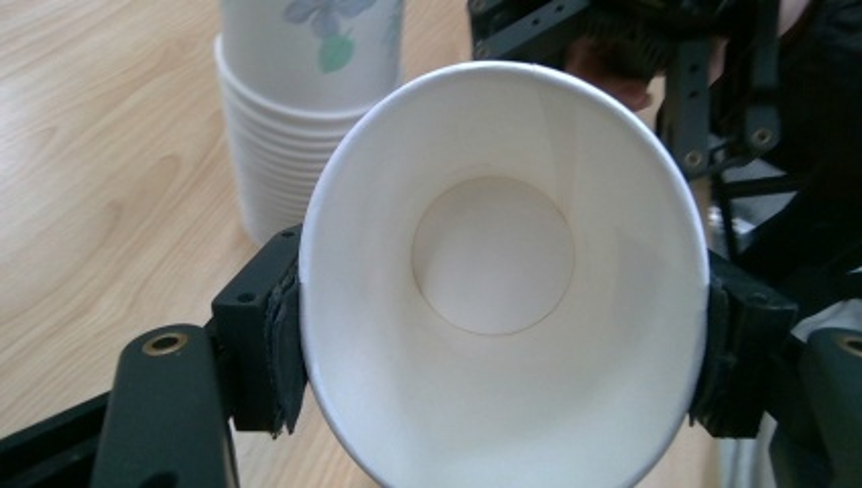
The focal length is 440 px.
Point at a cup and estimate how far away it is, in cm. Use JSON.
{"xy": [499, 265], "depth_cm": 11.7}
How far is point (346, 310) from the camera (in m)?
0.088
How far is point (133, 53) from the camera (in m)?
0.294
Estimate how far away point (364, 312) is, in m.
0.093
